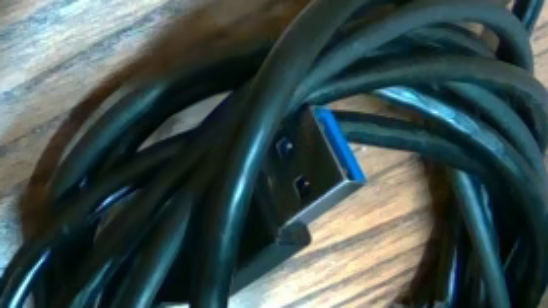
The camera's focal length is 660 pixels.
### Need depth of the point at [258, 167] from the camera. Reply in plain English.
From the viewpoint of this photo, the point at [258, 167] is 0.089m away.

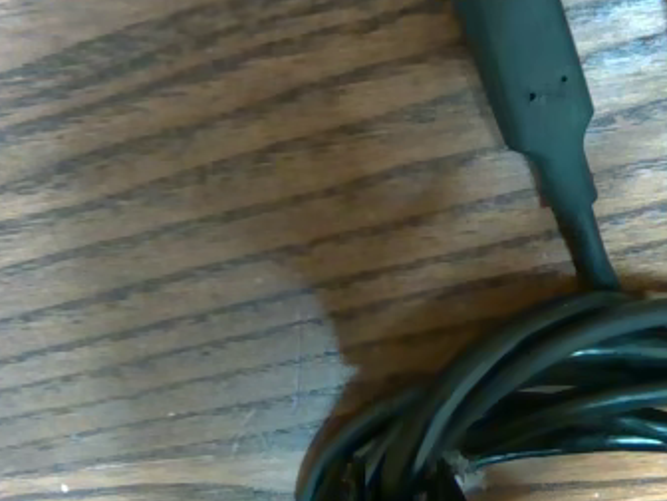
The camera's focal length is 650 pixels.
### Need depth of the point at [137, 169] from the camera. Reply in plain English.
From the viewpoint of this photo, the point at [137, 169] is 0.097m away.

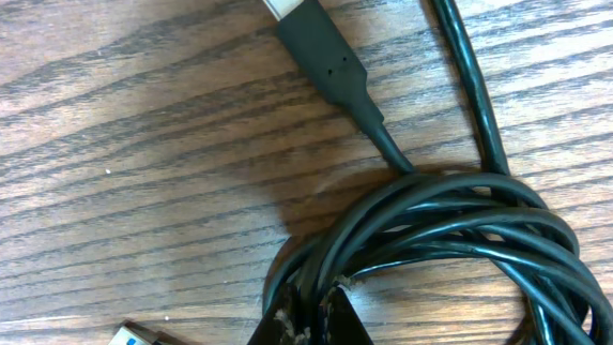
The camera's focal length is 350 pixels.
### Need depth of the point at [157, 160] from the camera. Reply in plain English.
From the viewpoint of this photo, the point at [157, 160] is 0.102m away.

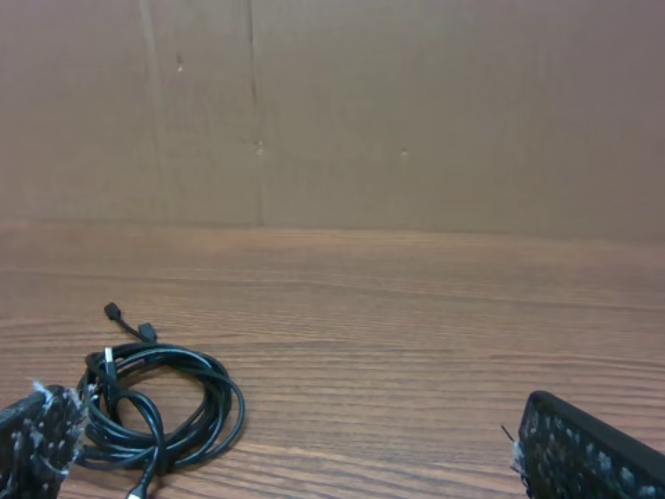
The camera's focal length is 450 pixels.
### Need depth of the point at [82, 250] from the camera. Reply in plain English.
From the viewpoint of this photo, the point at [82, 250] is 0.585m away.

